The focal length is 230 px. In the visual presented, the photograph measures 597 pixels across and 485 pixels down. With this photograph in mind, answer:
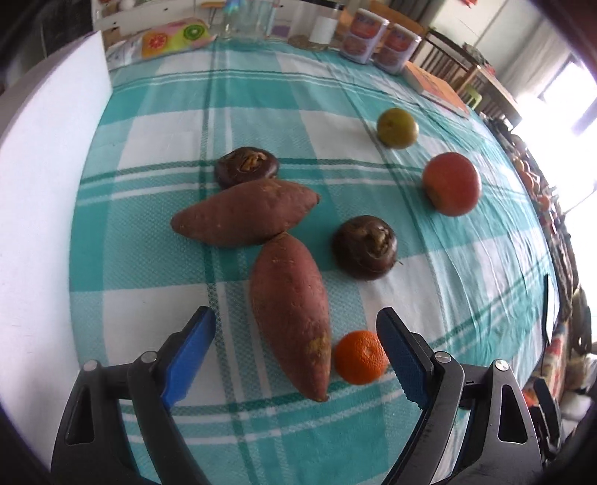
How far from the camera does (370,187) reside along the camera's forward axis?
19.7 centimetres

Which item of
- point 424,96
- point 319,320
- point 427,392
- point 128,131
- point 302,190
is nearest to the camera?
point 427,392

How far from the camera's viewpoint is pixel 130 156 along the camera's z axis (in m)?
0.150

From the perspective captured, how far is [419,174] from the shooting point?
9.05 inches

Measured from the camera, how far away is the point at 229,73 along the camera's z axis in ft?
0.732

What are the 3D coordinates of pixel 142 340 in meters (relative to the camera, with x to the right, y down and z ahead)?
(-0.093, 0.057, 0.109)

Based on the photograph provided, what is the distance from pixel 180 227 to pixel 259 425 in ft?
0.427

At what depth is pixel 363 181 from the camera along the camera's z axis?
197 mm

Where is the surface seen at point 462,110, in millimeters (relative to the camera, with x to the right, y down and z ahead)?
(414, -339, 381)

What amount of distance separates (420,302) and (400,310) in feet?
0.080

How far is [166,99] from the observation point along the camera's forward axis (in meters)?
0.184

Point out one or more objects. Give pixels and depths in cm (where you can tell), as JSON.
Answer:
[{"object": "book", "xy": [436, 87], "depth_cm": 37.3}, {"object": "small orange", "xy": [360, 357], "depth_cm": 11.6}, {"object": "red apple", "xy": [452, 183], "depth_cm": 17.4}, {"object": "white board", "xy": [40, 179]}, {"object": "green fruit", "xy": [396, 127], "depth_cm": 20.5}, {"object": "fruit-print pack", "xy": [173, 36]}]

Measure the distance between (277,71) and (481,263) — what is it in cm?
36.3

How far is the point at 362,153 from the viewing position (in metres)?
0.214

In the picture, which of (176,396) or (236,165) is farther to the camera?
(236,165)

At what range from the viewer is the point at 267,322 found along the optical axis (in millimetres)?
109

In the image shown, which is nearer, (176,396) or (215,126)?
(176,396)

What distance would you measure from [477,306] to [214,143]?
305mm
